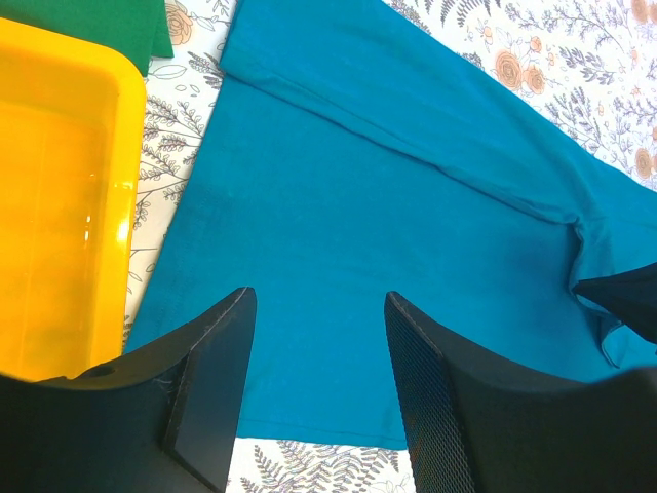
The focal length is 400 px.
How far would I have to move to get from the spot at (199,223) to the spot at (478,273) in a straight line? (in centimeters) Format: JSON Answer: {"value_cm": 25}
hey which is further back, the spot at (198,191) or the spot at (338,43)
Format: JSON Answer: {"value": "spot at (338,43)"}
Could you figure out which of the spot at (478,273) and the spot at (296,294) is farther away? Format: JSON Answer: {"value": "spot at (478,273)"}
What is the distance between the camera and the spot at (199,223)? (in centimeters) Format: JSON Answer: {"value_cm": 25}
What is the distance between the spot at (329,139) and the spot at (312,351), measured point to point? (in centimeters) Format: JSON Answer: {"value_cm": 15}
